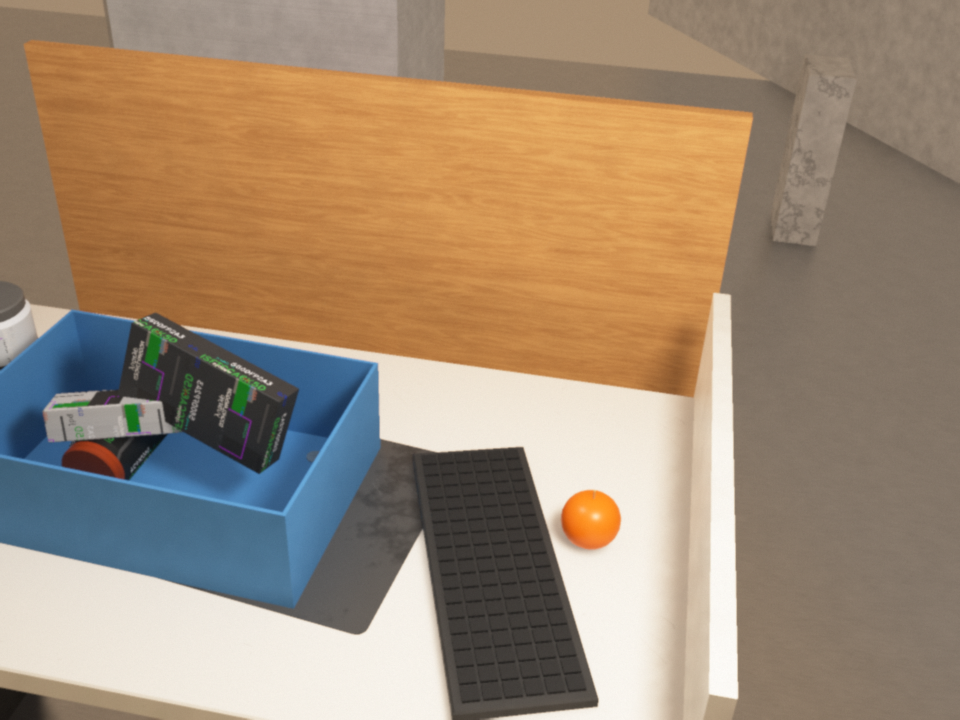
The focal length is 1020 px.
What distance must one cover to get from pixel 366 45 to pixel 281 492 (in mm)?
1104

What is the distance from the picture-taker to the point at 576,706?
2.934 ft

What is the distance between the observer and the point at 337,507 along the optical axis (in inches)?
42.08

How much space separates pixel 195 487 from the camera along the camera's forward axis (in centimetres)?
112.1

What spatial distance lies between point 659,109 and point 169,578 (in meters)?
0.797

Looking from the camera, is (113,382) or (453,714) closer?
(453,714)

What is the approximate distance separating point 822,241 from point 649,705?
118.88 inches

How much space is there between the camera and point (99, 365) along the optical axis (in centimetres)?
123.0

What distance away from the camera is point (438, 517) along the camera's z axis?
1074 mm

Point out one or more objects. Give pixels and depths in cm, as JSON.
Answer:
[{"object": "keyboard", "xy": [498, 588], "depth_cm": 99.3}]

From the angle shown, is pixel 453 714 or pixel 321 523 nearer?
pixel 453 714

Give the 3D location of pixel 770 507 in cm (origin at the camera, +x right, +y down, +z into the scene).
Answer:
(69.5, 35.3, 243.3)

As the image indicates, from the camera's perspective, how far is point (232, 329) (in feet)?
5.227

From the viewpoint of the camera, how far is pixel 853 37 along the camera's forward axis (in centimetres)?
453.0

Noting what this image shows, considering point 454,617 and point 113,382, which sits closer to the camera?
point 454,617

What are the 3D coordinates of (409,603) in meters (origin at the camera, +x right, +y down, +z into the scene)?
(-0.069, 0.238, 0.996)

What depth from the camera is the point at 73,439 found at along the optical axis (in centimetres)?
106.1

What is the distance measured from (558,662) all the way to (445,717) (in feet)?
0.374
